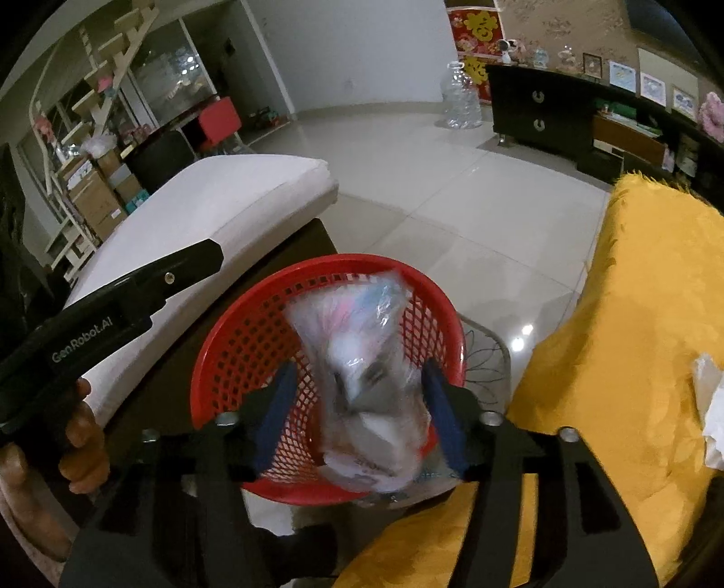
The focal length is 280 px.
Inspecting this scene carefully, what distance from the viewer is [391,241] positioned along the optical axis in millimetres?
884

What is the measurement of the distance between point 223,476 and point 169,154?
90.37 inches

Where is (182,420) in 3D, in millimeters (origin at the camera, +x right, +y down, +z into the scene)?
(-352, 242, 432)

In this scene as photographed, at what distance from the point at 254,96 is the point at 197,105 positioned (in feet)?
5.882

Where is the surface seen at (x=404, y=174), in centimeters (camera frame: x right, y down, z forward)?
(19.9, -55.5, 115.9)

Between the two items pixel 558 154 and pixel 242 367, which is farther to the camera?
pixel 558 154

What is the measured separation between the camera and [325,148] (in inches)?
68.98

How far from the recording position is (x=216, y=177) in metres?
0.502

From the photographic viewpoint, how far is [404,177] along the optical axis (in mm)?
1141

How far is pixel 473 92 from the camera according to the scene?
3.993 ft

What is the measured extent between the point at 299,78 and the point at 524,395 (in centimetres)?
344.3

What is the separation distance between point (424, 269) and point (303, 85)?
9.692 ft

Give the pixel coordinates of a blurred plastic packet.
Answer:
[366, 380]

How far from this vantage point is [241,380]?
24.2 centimetres

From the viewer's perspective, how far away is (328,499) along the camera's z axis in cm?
11.6

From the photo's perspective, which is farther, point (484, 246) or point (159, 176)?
point (159, 176)

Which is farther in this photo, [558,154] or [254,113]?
[254,113]

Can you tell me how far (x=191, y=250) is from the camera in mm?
119
